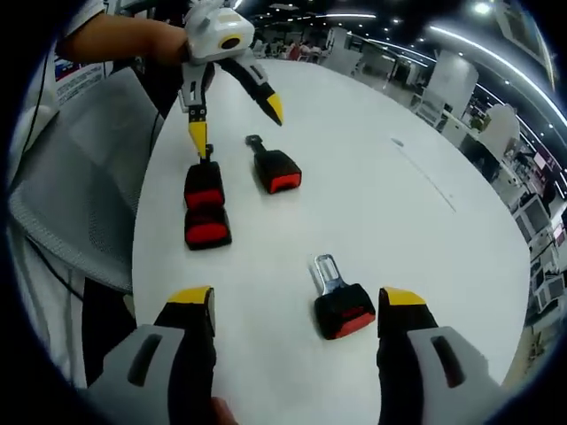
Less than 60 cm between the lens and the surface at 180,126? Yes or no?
yes
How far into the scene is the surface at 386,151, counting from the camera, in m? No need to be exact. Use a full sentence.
The z-distance from the camera to the surface at 386,151 is 0.44 m.
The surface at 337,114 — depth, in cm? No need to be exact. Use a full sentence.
The z-distance from the camera to the surface at 337,114 is 51 cm.
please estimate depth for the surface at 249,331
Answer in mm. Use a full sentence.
The z-distance from the camera to the surface at 249,331 is 153 mm.
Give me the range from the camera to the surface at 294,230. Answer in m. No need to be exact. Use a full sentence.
The distance from the camera to the surface at 294,230 is 0.24 m.
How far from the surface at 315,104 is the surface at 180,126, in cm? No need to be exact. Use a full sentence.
The direct distance between the surface at 180,126 and the surface at 315,104 works out to 42 cm.
